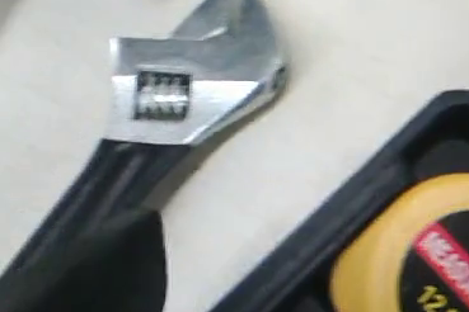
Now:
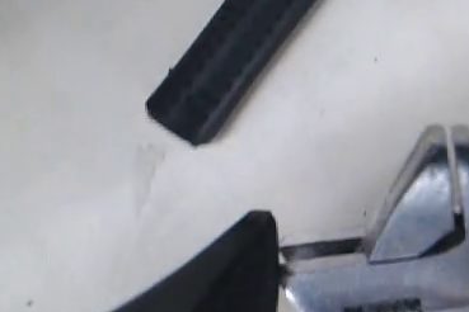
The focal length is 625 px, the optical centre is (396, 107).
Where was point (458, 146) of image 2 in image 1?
moved
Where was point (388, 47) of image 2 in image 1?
out of view
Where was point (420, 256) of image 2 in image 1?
on the gripper
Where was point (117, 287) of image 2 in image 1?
out of view
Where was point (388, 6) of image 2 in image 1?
out of view
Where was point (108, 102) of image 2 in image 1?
out of view
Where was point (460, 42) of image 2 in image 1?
out of view
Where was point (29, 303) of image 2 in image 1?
out of view
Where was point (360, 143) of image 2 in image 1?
out of view
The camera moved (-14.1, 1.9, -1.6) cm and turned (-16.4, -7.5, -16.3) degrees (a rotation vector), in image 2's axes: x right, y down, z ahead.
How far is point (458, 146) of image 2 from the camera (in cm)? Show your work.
In image 1: it moved, so can't triangulate
Estimated depth ≈ 11.9 cm
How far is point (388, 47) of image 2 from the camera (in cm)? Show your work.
In image 1: out of view, so can't triangulate
Estimated depth ≈ 20.2 cm
